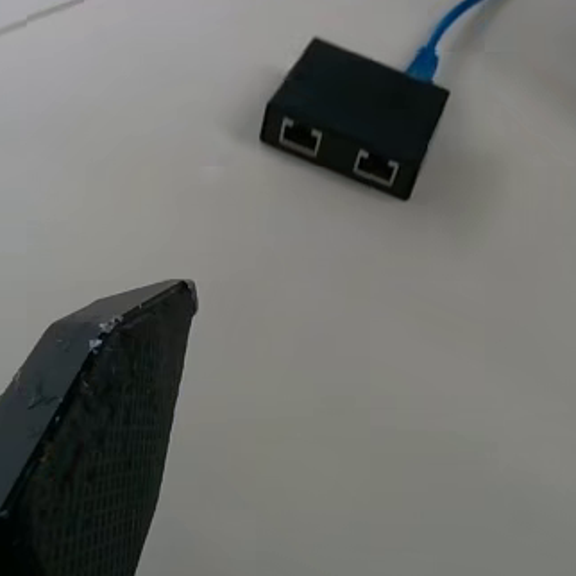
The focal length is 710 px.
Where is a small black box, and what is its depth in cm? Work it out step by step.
Location: (347, 113)
Endpoints: (280, 88), (427, 145)
Span in pixels = √((427 − 280)² + (145 − 88)²) = 158 px
Physical span ≈ 5.1 cm
Distance from the camera = focal length × physical span / span in pixels = 710 × 5.1 / 158 = 22.9 cm
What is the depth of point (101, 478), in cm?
6.8
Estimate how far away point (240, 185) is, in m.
0.22
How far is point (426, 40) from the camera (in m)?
0.29
